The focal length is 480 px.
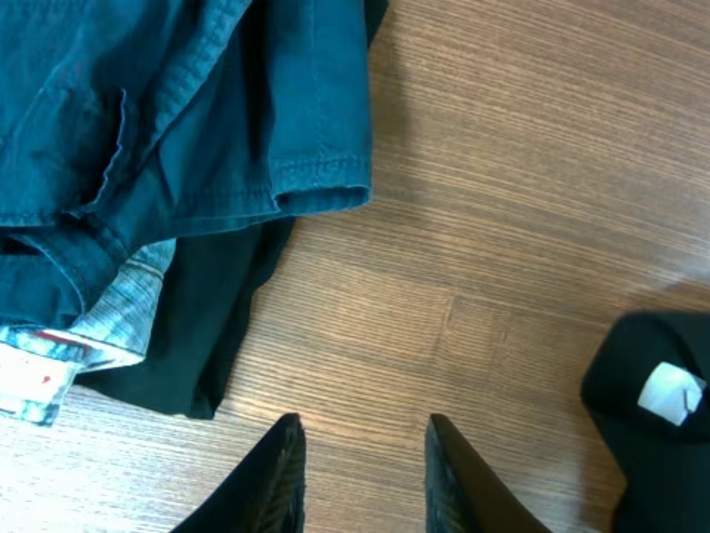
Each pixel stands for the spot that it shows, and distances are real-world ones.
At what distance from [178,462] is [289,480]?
0.220 meters

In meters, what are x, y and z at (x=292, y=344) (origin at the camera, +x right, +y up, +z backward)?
(-0.035, -0.043, -0.270)

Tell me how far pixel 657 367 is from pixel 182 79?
11.18 inches

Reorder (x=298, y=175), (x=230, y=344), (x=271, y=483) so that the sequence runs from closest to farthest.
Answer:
(x=271, y=483) < (x=298, y=175) < (x=230, y=344)

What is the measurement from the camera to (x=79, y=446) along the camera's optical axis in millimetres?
262

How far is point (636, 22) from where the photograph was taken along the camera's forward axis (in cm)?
28.1

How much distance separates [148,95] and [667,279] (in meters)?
0.298

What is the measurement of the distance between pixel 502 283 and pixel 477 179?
0.204ft

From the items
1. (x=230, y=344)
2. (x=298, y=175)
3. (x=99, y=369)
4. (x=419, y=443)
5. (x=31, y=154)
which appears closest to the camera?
(x=31, y=154)

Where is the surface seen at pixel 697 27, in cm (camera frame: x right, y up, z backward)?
(20.9, 14.6, -28.4)

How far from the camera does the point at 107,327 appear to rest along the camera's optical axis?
0.202m

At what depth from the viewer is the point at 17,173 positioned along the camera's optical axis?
14.2 centimetres

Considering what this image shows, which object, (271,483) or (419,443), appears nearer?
(271,483)

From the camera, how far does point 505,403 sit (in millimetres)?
282

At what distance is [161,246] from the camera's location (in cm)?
21.9

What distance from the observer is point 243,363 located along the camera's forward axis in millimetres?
268

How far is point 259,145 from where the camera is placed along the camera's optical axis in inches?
7.78

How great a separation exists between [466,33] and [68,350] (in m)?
0.260

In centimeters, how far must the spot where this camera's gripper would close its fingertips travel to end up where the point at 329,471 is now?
19.8

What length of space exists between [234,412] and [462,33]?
0.250m

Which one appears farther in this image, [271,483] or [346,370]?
[346,370]

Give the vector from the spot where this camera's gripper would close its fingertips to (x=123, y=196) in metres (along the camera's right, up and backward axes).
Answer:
(-0.076, 0.056, -0.060)

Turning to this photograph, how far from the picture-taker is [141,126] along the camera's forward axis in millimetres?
158

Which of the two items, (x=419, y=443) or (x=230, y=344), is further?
(x=419, y=443)

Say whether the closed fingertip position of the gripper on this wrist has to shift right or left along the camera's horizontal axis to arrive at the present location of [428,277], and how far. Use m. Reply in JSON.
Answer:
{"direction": "right", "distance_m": 0.040}

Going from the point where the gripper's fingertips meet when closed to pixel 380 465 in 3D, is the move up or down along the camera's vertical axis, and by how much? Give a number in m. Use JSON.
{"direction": "down", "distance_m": 0.081}

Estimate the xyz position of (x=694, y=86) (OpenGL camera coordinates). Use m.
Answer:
(0.208, 0.110, -0.286)
